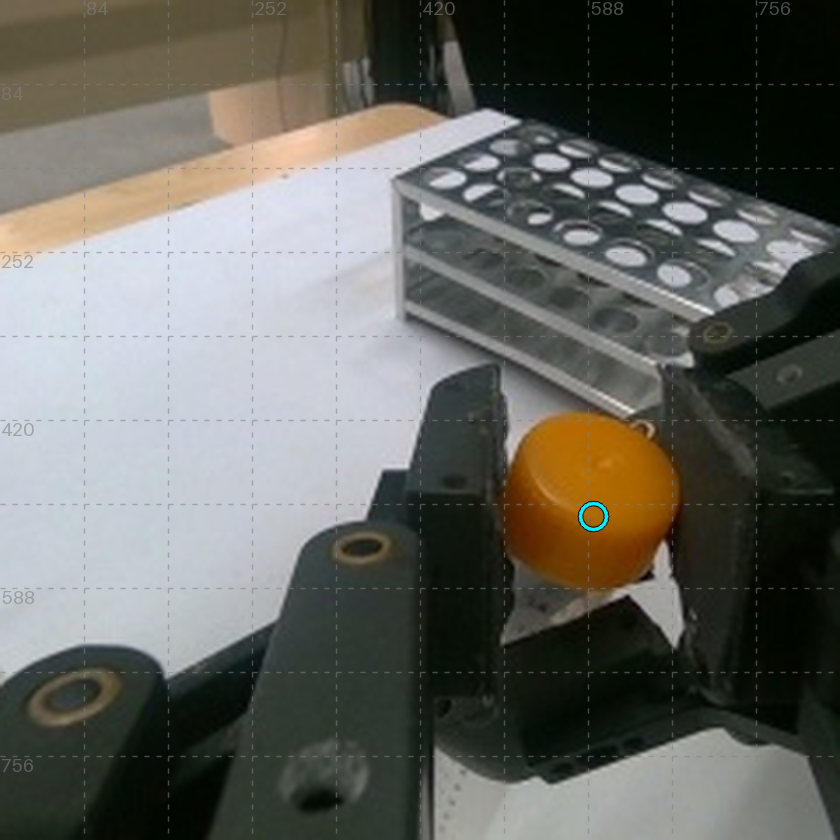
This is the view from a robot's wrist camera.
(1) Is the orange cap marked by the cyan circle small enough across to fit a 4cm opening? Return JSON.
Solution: {"estimate": true}
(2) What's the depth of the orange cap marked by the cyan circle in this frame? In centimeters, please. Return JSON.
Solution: {"estimate_cm": 8.8}
